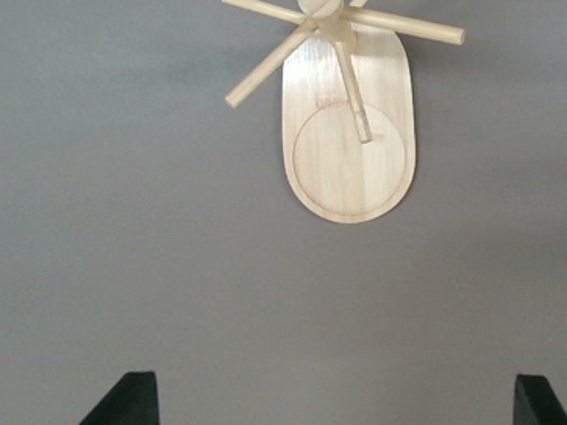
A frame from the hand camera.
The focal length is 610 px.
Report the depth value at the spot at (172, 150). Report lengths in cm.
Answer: 67.0 cm
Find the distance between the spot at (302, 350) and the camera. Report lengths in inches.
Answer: 27.2 in
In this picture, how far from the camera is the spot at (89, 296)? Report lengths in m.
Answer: 0.715 m
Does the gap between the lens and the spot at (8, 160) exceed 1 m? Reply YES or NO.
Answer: NO
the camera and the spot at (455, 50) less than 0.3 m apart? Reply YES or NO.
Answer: NO
